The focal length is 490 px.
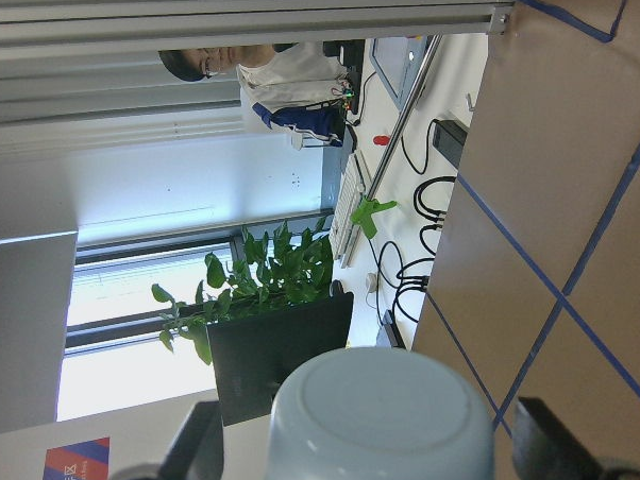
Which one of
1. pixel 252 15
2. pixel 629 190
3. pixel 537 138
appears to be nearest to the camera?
pixel 629 190

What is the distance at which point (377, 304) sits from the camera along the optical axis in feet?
4.328

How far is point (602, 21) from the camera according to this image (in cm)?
41.5

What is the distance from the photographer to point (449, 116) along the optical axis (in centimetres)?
82.3

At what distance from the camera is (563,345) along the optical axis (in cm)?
52.9

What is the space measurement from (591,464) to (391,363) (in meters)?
0.051

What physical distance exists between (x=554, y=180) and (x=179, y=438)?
48.2 centimetres

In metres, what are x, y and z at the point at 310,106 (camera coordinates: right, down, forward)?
(-0.029, -0.431, 1.593)

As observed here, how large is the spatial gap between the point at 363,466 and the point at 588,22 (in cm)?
46.3

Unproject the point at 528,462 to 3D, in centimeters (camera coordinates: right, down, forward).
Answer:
(5.6, 6.0, 13.3)

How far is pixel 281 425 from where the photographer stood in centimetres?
12.1

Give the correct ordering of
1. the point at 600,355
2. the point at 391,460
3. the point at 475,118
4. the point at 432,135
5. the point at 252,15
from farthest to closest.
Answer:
the point at 432,135 > the point at 475,118 > the point at 600,355 > the point at 252,15 > the point at 391,460

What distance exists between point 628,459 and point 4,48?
0.664 meters

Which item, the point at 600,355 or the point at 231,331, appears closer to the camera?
the point at 600,355

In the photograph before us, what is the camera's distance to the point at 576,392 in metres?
0.520

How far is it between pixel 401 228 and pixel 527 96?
0.592m

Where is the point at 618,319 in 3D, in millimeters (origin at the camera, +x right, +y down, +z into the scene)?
(274, 73, 450)

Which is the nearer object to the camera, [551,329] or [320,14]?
[320,14]

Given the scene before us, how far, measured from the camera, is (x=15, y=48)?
0.407 metres

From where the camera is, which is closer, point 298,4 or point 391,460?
point 391,460

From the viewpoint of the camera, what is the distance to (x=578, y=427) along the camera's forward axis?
52.5cm

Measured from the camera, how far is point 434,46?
2.517 feet

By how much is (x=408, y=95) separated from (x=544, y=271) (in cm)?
41.1
